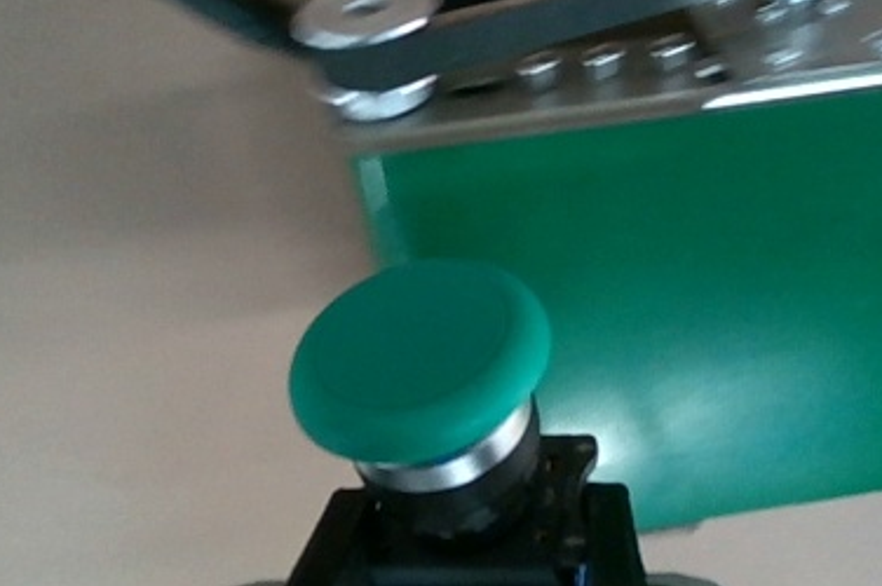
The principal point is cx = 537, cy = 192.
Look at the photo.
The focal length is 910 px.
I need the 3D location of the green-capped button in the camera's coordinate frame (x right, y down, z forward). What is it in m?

-0.015, 0.023, 0.132

